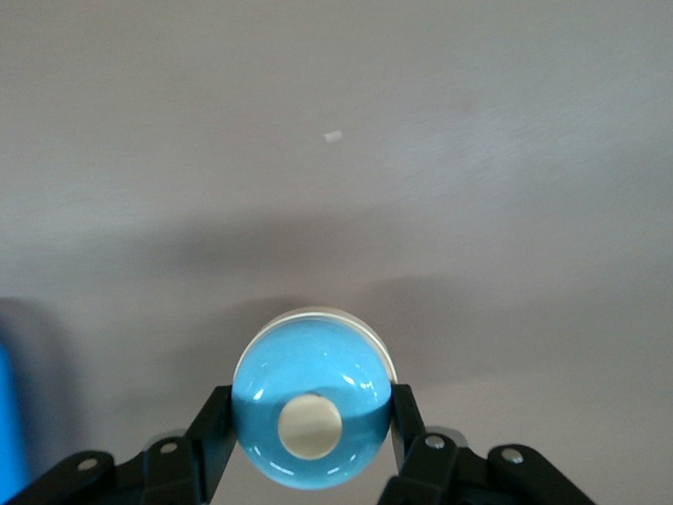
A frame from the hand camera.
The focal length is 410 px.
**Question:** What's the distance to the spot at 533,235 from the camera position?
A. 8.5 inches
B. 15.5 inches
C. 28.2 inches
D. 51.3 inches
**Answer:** A

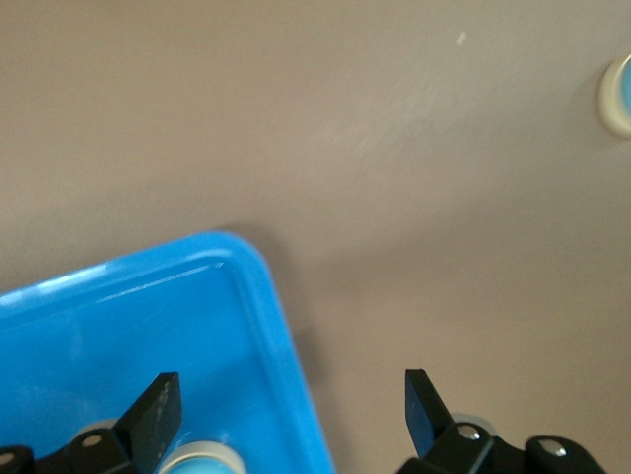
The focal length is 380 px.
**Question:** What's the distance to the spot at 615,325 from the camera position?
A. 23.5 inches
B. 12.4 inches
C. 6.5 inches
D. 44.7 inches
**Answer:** B

